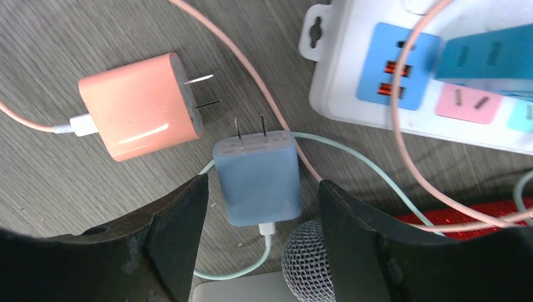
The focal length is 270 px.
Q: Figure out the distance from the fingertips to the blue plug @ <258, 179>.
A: 0.6 in
